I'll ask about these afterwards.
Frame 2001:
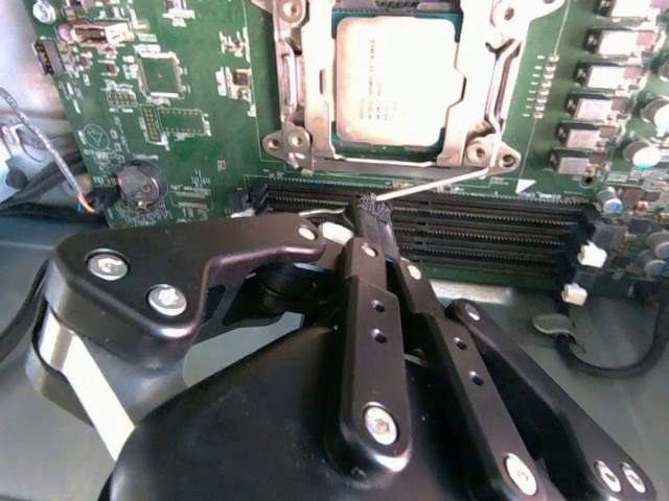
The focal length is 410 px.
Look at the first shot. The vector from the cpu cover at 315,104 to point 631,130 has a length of 11.5 centimeters.
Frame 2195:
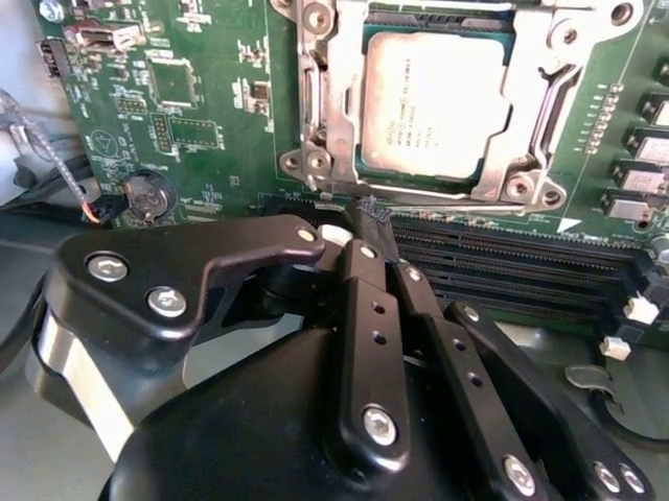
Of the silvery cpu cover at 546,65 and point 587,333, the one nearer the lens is the silvery cpu cover at 546,65.
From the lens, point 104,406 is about 6.8 centimeters away.
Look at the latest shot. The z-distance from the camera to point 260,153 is 16.0 centimeters.
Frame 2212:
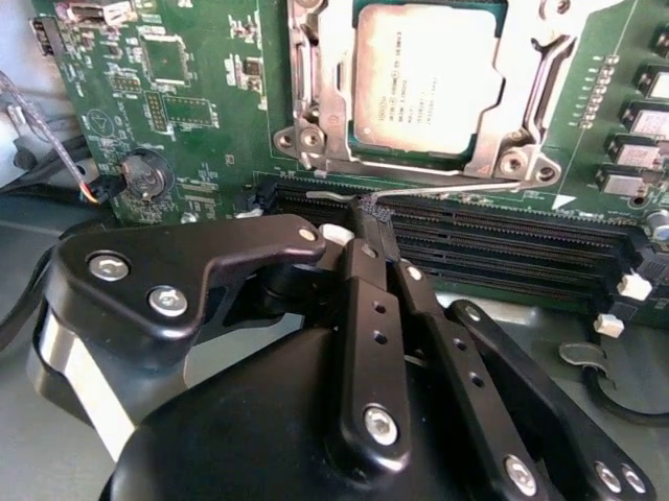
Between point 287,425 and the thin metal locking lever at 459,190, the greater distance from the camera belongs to the thin metal locking lever at 459,190.
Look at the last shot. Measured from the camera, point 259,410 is 6.6 centimeters away.
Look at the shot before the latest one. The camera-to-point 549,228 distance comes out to 15.0 centimeters.
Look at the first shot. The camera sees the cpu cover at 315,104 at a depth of 15.4 centimeters.
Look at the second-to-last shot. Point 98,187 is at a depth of 19.3 centimeters.
